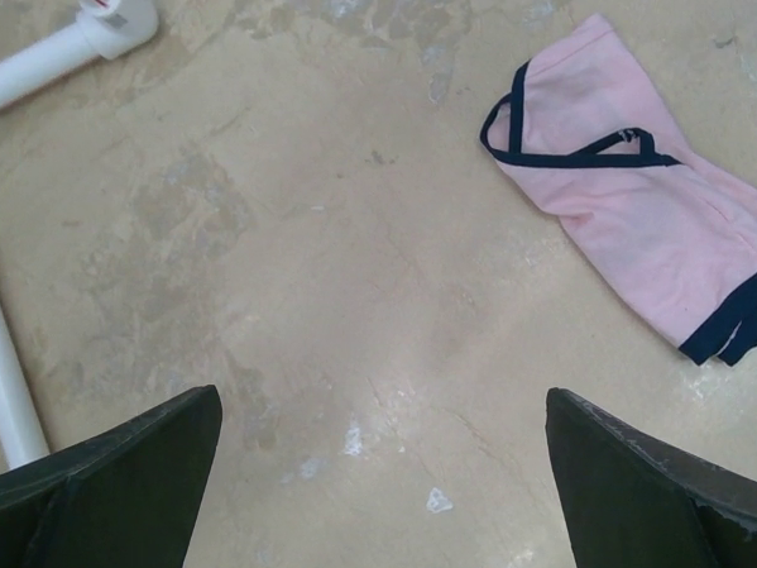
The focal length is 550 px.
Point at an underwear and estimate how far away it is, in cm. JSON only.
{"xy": [674, 228], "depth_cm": 32.2}
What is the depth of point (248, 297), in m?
0.385
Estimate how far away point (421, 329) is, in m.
0.366
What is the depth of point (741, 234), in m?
0.313
